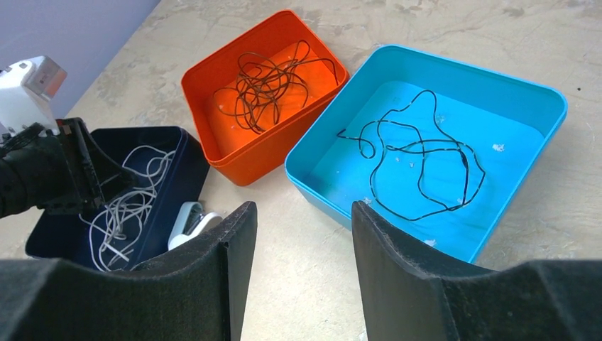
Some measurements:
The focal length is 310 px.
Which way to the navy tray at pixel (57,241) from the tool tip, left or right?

left

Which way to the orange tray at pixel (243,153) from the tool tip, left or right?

left

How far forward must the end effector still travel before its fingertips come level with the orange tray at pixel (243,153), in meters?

0.145 m

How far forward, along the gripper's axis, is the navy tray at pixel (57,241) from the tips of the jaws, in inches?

4.0 in

